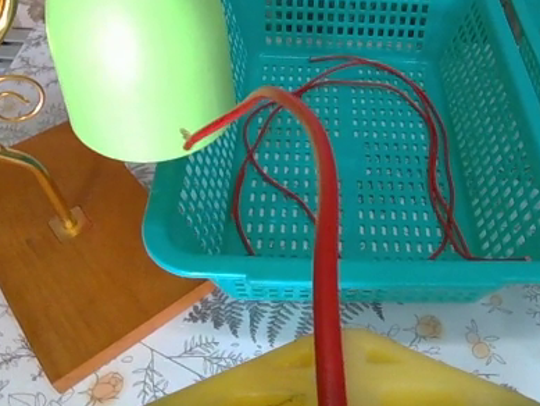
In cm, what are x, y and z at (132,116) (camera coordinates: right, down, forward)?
(-6.0, -3.9, 24.3)

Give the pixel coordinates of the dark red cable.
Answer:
(325, 244)

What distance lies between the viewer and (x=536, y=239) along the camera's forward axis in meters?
0.337

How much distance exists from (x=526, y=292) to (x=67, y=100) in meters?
0.343

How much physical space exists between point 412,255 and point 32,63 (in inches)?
16.77

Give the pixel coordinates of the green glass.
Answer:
[138, 6]

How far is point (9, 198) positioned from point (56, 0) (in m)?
0.262

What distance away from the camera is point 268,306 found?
15.81 inches

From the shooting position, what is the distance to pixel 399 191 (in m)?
0.458

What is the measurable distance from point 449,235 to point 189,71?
0.273 metres

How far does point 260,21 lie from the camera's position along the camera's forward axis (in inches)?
21.42

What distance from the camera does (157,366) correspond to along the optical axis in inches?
14.93

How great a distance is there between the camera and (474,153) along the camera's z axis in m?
0.440

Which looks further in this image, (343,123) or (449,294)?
(343,123)

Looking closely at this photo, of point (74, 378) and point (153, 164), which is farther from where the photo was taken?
point (153, 164)

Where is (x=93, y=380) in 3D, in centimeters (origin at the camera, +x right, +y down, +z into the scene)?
(-11.3, 11.4, 37.5)

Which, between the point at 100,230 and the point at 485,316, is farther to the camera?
the point at 100,230

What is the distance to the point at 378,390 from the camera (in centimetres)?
7.2

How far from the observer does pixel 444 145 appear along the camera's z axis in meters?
0.484
